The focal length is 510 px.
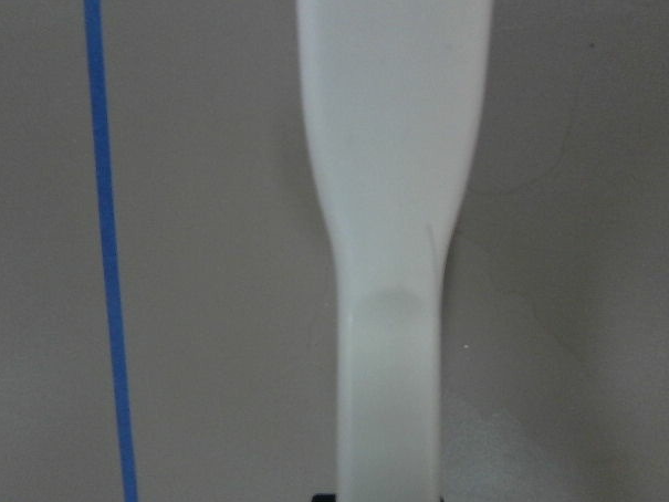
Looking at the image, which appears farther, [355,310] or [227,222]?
[227,222]

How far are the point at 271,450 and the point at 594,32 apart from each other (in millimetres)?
258

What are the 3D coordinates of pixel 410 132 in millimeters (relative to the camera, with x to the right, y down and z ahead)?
(18, -27, 118)

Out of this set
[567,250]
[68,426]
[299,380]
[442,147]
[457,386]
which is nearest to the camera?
[442,147]

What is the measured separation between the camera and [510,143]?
0.22 metres

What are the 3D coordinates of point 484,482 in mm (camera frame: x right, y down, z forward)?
(76, 117, 258)

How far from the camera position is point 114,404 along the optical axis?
0.31 meters

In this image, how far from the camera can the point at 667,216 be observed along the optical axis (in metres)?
0.21

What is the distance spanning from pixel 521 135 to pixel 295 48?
108mm

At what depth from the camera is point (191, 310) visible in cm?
28.1

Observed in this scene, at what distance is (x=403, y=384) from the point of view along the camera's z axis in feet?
0.50

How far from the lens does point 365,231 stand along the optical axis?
0.13 m

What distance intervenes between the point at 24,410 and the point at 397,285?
308 mm

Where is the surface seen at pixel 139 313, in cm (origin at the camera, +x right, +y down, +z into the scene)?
(-11.0, 3.5, 29.0)

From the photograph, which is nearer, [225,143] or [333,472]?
[225,143]

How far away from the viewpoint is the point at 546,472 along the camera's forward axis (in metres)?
0.25

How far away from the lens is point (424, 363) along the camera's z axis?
0.15m

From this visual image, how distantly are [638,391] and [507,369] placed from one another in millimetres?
57

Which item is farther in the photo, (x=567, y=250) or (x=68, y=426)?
(x=68, y=426)

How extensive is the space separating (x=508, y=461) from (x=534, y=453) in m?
0.01

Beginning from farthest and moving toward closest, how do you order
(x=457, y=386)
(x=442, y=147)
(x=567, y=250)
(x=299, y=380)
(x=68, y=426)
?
(x=68, y=426)
(x=299, y=380)
(x=457, y=386)
(x=567, y=250)
(x=442, y=147)

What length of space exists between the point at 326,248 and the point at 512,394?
0.11m

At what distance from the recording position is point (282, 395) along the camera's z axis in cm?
27.8
